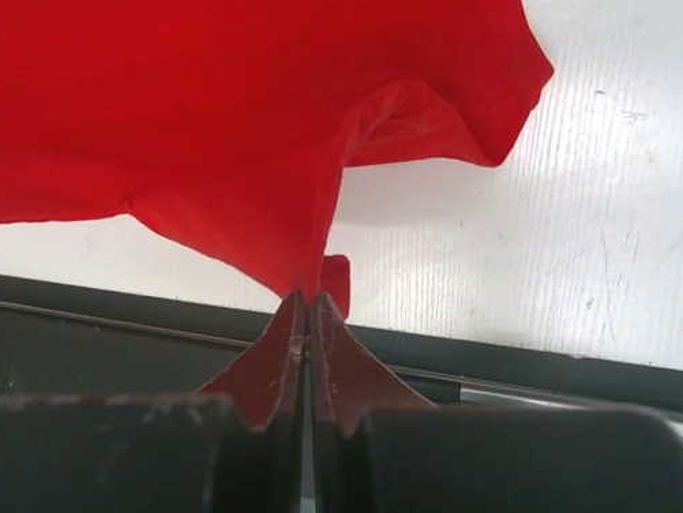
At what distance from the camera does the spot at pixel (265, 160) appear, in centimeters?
38.3 cm

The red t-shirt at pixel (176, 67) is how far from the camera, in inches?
15.5 in

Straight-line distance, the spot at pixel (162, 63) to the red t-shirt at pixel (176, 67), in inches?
0.5 in

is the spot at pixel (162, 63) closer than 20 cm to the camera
Nope

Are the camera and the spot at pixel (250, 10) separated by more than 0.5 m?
Nope

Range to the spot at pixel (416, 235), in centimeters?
39.9 cm

